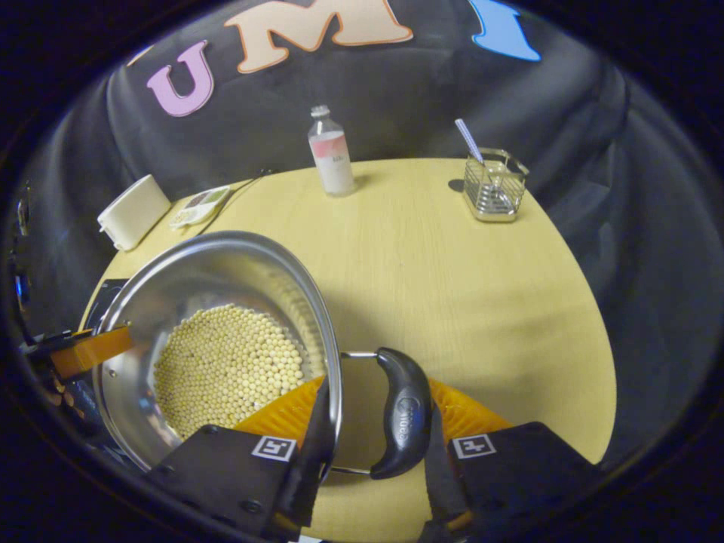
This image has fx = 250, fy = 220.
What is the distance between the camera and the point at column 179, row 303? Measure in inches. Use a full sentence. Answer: The range from the camera to the point at column 179, row 303 is 8.1 in.
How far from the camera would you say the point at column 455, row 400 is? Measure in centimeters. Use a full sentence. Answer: The point at column 455, row 400 appears at a camera distance of 9.8 cm.
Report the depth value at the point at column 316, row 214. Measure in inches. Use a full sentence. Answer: In this image, the depth of the point at column 316, row 214 is roughly 15.9 in.
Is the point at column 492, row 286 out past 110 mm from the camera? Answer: Yes
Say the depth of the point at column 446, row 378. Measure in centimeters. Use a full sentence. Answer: The distance between the lens and the point at column 446, row 378 is 20.6 cm.
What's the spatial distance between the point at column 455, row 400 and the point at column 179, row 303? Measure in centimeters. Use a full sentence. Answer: The point at column 455, row 400 and the point at column 179, row 303 sit about 26.8 cm from each other.
